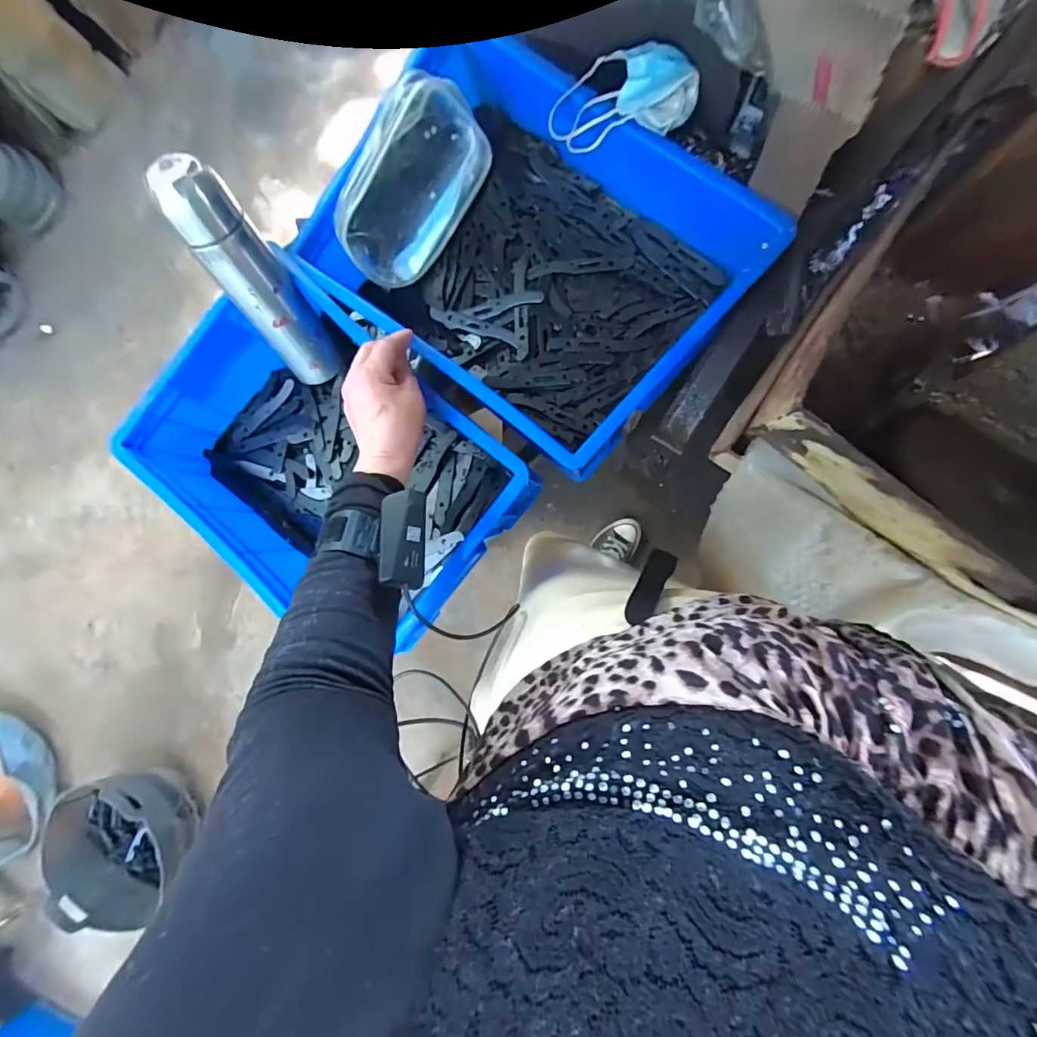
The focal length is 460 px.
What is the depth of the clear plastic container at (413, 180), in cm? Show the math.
Edges: (460, 91), (367, 280)
True span ≈ 23.7 cm
Apparent span = sqrt((460 - 367)^2 + (280 - 91)^2) = 211 px
Distance = focal length * true span / apparent span = 460 * 23.7 / 211 = 51.7 cm
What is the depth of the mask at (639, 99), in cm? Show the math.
Edges: (548, 116), (699, 82)
True span ≈ 14.1 cm
Apparent span = sqrt((699 - 548)^2 + (116 - 82)^2) = 155 px
Distance = focal length * true span / apparent span = 460 * 14.1 / 155 = 41.8 cm
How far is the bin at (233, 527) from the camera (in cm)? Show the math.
Edges: (192, 333), (455, 590)
True span ≈ 43.5 cm
Apparent span = sqrt((455 - 192)^2 + (590 - 333)^2) = 368 px
Distance = focal length * true span / apparent span = 460 * 43.5 / 368 = 54.4 cm
